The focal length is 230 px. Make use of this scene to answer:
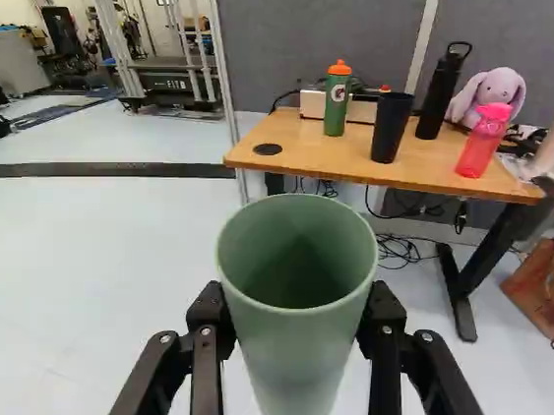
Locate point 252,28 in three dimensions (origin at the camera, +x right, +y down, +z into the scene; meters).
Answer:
(-0.100, -0.756, 1.066)

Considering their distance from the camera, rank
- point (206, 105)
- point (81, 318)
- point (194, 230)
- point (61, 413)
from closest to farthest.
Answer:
point (61, 413), point (81, 318), point (194, 230), point (206, 105)

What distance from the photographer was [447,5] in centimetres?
81.3

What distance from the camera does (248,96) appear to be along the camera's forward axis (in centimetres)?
123.8

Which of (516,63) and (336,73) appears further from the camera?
(516,63)

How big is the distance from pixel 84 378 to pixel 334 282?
120.8 cm

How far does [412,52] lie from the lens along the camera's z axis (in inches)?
36.37

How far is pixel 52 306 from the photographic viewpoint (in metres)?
1.137

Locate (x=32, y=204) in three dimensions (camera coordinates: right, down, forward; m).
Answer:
(-1.800, -0.019, 1.862)

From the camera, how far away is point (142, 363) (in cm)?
10.5

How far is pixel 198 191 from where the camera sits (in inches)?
75.17

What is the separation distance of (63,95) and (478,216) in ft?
21.905

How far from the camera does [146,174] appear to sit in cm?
216.7

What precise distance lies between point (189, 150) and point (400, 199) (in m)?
2.084

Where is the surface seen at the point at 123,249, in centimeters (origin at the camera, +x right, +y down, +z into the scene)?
(-88.7, 24.8, 142.1)

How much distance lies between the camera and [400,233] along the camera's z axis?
4.513ft

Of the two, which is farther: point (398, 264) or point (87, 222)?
point (87, 222)

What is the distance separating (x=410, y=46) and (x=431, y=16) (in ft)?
0.342

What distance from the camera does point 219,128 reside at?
3062 mm

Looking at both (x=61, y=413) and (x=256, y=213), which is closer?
(x=256, y=213)

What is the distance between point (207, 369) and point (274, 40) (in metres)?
1.244

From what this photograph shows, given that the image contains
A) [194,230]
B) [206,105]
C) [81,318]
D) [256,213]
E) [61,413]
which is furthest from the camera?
[206,105]

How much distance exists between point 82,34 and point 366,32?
7722mm
